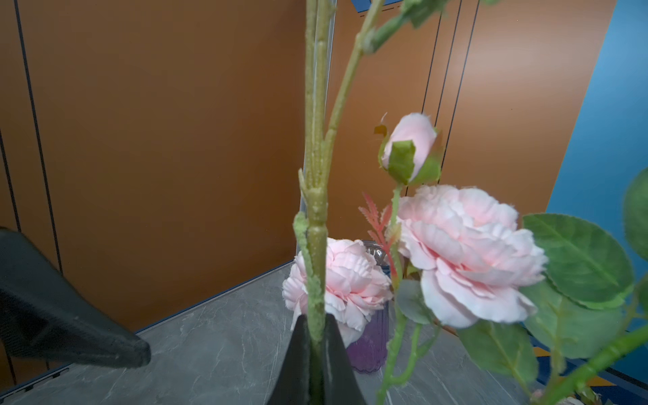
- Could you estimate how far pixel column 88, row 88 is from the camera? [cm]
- About 38.0 cm.
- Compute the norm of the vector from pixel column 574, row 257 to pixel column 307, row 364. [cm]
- About 13.7 cm.
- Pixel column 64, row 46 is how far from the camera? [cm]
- About 35.1 cm.
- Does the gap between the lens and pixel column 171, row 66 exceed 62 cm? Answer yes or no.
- No.
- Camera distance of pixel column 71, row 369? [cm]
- About 38.7 cm.
